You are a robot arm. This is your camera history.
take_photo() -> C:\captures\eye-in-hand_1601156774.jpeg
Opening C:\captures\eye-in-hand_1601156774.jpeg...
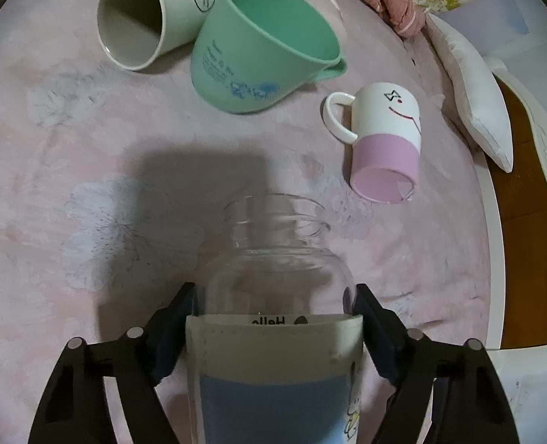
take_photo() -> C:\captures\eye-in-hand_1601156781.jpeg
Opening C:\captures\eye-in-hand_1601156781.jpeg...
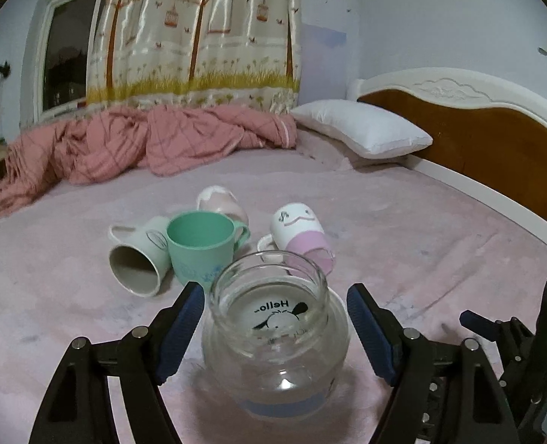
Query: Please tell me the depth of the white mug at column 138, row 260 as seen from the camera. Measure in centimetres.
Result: Around 30.6 cm.
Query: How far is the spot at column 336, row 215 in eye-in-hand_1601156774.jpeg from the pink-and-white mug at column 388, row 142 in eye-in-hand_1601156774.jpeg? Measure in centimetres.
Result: roughly 7.5 cm
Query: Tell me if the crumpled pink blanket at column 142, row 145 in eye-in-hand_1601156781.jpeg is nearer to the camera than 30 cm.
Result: nope
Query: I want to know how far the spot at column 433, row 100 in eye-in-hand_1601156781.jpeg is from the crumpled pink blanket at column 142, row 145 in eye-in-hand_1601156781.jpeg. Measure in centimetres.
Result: That's roughly 127.2 cm.
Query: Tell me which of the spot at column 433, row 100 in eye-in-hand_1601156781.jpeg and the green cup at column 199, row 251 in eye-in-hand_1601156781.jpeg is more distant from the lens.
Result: That's the spot at column 433, row 100 in eye-in-hand_1601156781.jpeg.
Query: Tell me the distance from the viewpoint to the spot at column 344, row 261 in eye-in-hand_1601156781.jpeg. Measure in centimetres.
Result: I'd estimate 35.1 cm.
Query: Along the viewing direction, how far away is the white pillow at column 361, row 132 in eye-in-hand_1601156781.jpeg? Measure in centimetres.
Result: Its depth is about 73.2 cm.
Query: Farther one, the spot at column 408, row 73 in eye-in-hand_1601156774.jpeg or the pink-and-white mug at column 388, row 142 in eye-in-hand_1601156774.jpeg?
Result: Looks like the spot at column 408, row 73 in eye-in-hand_1601156774.jpeg.
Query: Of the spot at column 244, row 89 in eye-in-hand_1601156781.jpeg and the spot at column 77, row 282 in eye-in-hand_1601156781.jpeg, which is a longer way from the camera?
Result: The spot at column 244, row 89 in eye-in-hand_1601156781.jpeg is the more distant one.
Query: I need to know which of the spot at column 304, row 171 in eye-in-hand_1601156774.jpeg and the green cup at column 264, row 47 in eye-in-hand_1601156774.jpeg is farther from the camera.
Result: That would be the spot at column 304, row 171 in eye-in-hand_1601156774.jpeg.
